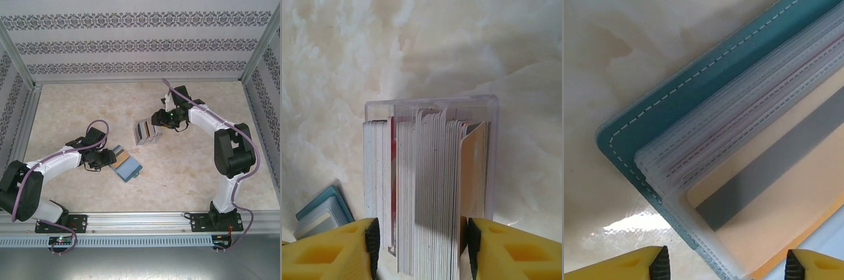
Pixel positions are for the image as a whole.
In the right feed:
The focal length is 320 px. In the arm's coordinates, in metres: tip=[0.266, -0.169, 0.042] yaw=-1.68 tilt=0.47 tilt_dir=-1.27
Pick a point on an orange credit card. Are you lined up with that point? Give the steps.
Orange credit card: at (811, 185)
Where the gripper would land: (714, 244)
Gap right in the picture ~ 0.038 m
Gap up in the picture ~ 0.015 m
Picture right, in the arm's axes = (cos(yaw), sin(yaw)) = (cos(-1.68), sin(-1.68)) = (-0.109, -0.994)
Picture up, in the arm's axes = (-sin(yaw), cos(yaw)) = (0.994, -0.109)
Move = gap right * picture right + gap up * picture up = 0.038 * (-0.109, -0.994) + 0.015 * (0.994, -0.109) = (0.011, -0.039) m
New position = tip + move = (0.266, -0.169) + (0.011, -0.039) = (0.277, -0.208) m
Length of the move = sqrt(0.011**2 + (-0.039)**2) = 0.041 m
Lined up (within 0.02 m)? 0.041 >= 0.02, so no
